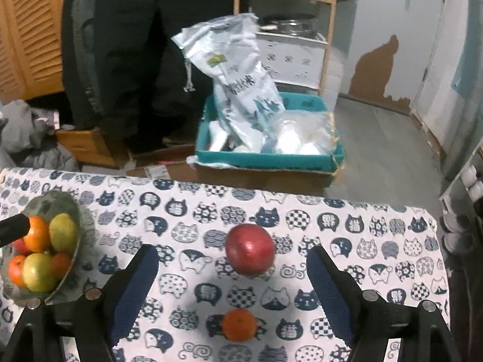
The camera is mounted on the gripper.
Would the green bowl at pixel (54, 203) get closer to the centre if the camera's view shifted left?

yes

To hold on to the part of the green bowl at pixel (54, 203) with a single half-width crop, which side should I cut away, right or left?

right

